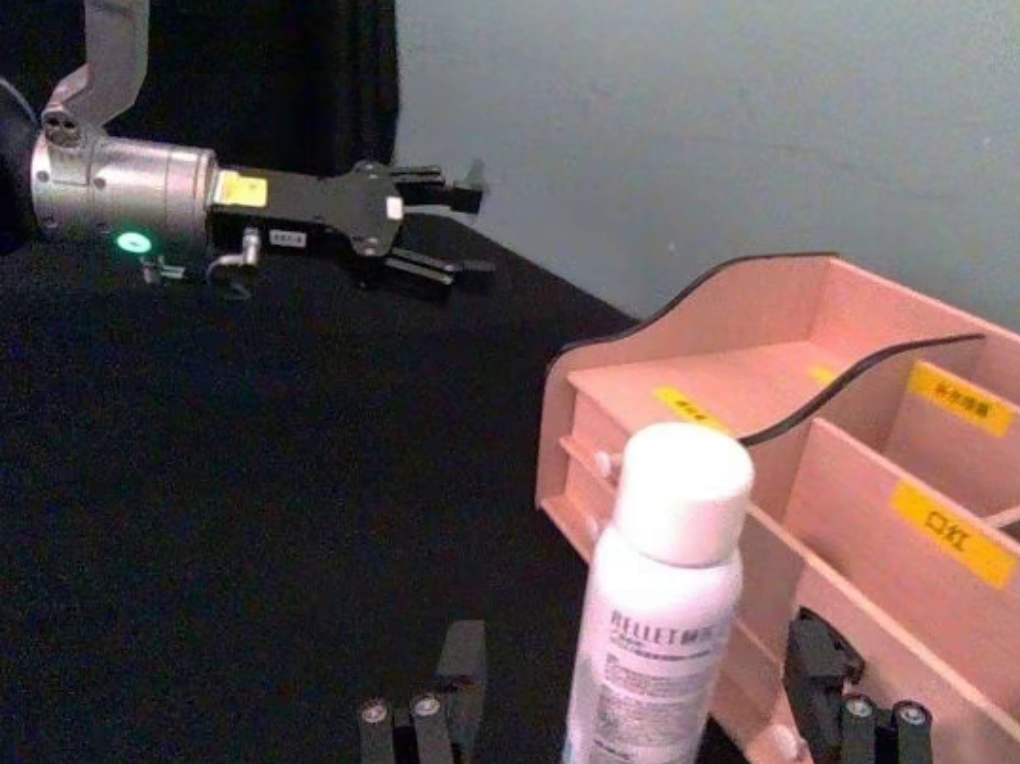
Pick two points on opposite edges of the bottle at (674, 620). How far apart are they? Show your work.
True size ≈ 4.1 cm
Edge pixels: (585, 607), (729, 629)
Size in the image = sqrt((729 - 585)^2 + (629 - 607)^2) = 146 px
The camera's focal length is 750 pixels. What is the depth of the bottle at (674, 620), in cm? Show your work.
Depth = focal length * true size / size in the image = 750 * 4.1 / 146 = 21.1 cm
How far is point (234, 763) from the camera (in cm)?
26.0
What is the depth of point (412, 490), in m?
0.42
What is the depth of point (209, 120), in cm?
90.0
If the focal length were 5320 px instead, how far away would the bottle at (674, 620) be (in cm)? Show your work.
Depth = focal length * true size / size in the image = 5320 * 4.1 / 146 = 149.4 cm
